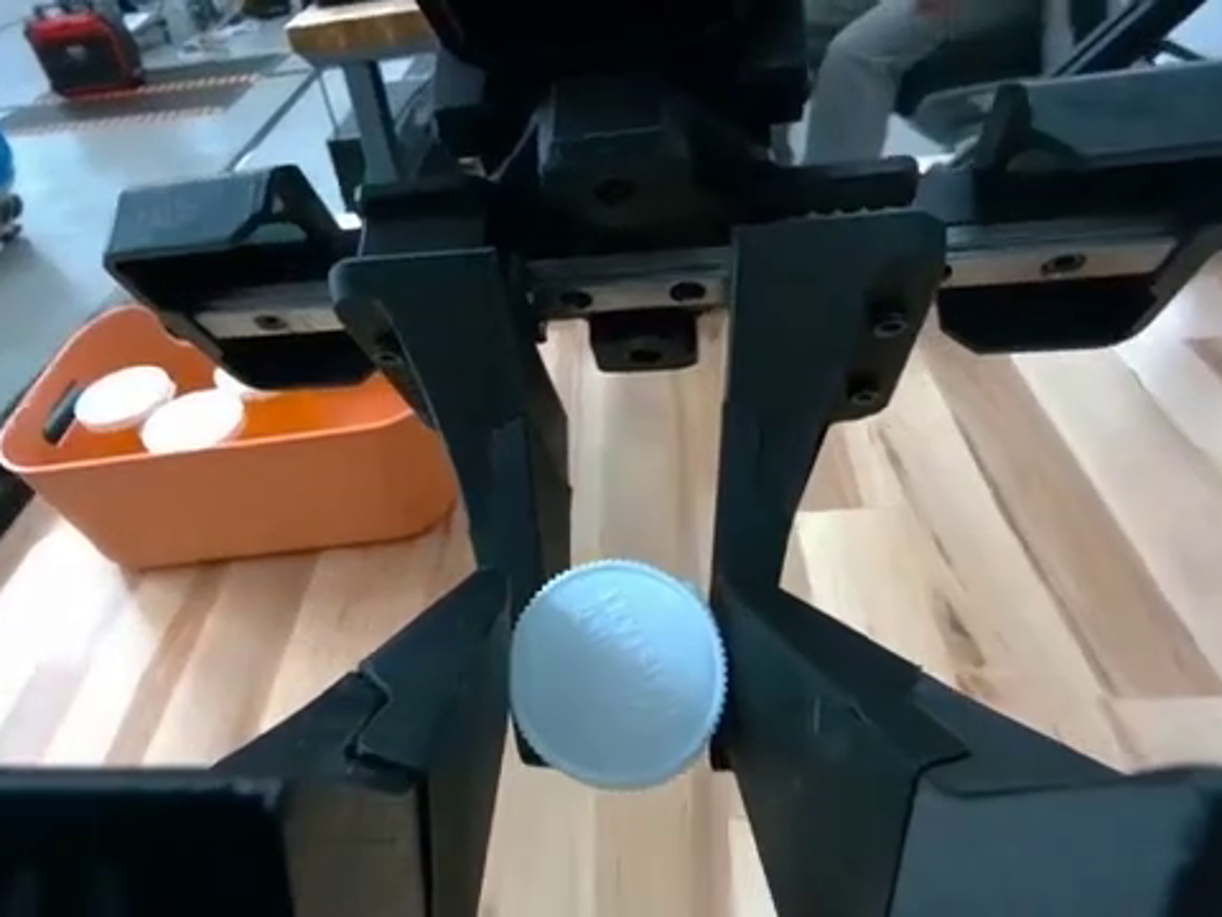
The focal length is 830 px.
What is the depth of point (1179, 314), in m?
0.442
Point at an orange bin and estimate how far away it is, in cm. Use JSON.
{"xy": [329, 480], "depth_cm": 35.1}
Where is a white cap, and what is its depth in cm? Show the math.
Pixel: (619, 676)
Edges: (617, 561), (617, 788)
Size in pixels = 788 - 561 = 227 px
Real size ≈ 2.5 cm
Depth = focal length × real size / size in pixels = 830 × 2.5 / 227 = 9.1 cm
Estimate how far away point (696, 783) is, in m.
0.281
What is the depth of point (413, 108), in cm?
163.0
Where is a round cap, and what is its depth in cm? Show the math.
Pixel: (120, 398)
Edges: (75, 420), (169, 380)
Size in pixels = √((169 - 75)² + (420 - 380)²) = 102 px
Real size ≈ 4.5 cm
Depth = focal length × real size / size in pixels = 830 × 4.5 / 102 = 36.6 cm
